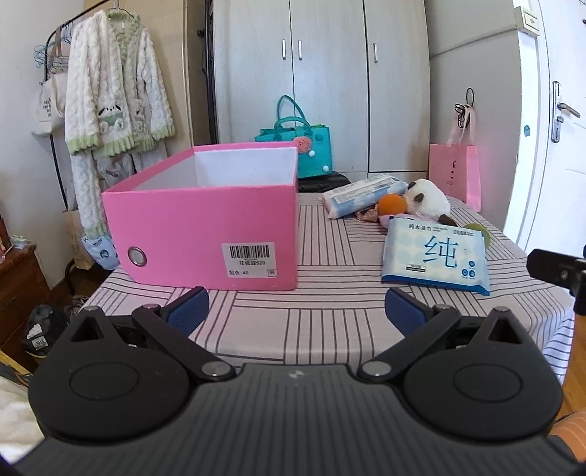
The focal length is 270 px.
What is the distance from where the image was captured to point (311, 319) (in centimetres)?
23.5

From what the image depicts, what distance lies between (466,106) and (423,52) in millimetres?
443

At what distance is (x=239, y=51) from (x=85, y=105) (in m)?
0.697

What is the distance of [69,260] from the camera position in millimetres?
1187

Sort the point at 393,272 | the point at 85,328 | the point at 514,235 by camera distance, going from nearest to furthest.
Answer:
1. the point at 85,328
2. the point at 393,272
3. the point at 514,235

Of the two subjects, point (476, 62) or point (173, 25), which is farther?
point (173, 25)

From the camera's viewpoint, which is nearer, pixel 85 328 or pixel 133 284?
pixel 85 328

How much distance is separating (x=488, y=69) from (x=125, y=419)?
1.174 m

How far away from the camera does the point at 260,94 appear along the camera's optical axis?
1.118m

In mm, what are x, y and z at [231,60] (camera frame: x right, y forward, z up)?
(-284, 1038, 739)

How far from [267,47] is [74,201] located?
1.275 metres

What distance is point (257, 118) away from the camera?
3.804 feet

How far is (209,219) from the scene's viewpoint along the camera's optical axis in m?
0.236

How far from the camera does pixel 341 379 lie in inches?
2.22

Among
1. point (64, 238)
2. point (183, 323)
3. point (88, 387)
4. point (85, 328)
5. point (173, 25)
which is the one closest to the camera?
point (88, 387)

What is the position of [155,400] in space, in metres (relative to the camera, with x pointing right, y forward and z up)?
(-0.030, 0.044, -0.038)

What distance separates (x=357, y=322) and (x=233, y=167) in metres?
0.377

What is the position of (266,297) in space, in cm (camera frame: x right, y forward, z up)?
(-2.9, 26.6, -7.1)

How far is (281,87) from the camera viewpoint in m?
1.111

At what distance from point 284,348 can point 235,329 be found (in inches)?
1.89

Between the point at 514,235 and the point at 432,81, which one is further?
the point at 432,81

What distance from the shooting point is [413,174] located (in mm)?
1328

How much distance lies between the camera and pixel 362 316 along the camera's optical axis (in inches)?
9.26
